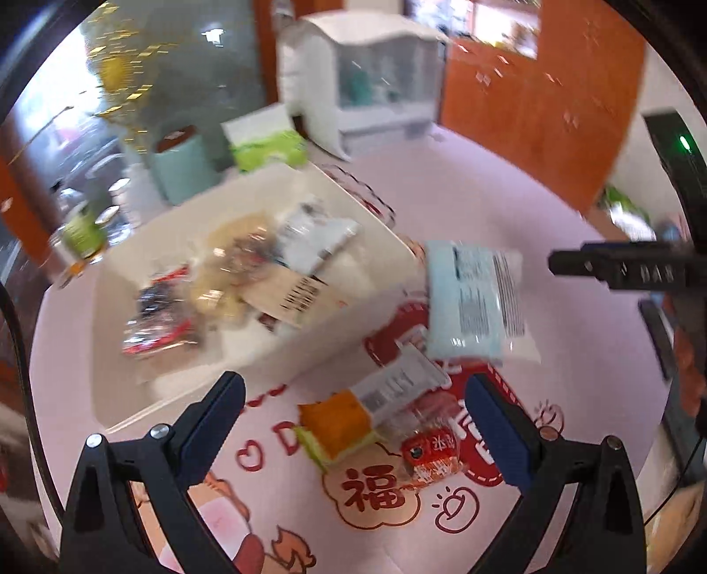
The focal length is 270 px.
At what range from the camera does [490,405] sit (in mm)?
84

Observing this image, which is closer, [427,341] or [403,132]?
[427,341]

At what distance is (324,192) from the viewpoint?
0.313m

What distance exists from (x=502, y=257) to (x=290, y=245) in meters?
0.240

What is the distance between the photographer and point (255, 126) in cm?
41.8

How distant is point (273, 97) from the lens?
0.451 m

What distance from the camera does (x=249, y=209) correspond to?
0.343 m

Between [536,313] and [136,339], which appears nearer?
[136,339]

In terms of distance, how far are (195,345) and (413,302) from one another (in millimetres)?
235

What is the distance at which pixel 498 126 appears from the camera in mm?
1429

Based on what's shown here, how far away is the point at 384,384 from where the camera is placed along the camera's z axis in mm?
215

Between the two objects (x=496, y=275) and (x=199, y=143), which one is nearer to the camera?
(x=496, y=275)

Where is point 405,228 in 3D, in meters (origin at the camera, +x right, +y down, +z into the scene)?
(0.074, -0.097, 0.363)

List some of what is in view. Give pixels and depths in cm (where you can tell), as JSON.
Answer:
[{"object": "white cabinet-like organizer", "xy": [363, 75], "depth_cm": 35.1}, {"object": "small red packet", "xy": [431, 455], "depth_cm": 17.9}, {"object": "orange-and-green snack pack", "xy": [336, 426], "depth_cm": 18.5}, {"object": "white bin", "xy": [345, 309], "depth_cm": 19.4}, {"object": "mint-green container", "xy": [181, 164], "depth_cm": 36.2}, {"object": "white-labelled clear wrapper", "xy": [398, 389]}]

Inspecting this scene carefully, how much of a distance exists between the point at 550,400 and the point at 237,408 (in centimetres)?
29.3

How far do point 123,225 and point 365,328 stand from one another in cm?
52.4

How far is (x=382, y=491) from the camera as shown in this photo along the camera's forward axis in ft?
0.617

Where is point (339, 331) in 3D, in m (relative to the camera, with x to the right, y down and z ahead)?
(-0.010, 0.027, 0.220)
